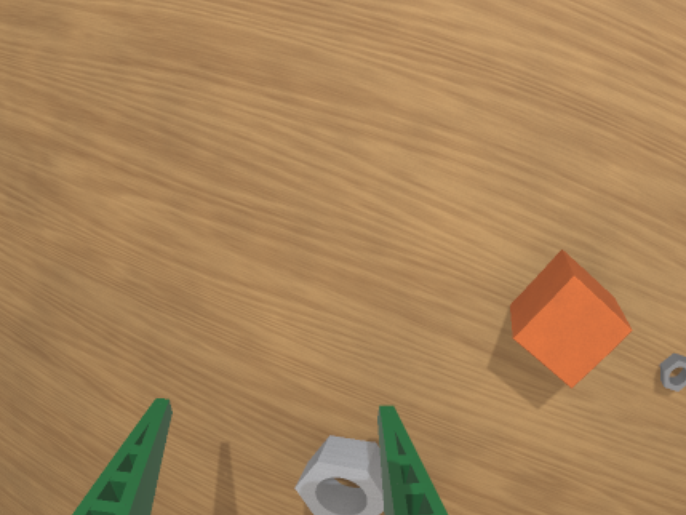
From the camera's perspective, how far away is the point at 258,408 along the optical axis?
0.801 ft

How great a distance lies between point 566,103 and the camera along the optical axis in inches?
6.67

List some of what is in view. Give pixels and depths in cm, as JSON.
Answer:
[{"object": "cube", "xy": [568, 320], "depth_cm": 16.3}, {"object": "nut", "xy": [678, 379], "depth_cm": 18.4}]

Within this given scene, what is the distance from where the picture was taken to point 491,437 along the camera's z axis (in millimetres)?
217

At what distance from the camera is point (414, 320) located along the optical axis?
210 millimetres

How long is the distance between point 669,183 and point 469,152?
0.251 feet

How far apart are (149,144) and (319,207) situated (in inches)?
3.16

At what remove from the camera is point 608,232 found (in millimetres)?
179

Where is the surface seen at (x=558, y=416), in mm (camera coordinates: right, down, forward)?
(93, 67, 206)

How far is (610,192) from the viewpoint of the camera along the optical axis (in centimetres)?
17.5

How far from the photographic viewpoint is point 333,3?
0.18 meters

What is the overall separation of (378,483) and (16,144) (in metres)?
0.24

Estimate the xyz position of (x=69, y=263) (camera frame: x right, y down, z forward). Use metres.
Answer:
(-0.141, 0.003, 0.248)

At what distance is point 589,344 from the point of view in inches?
6.44
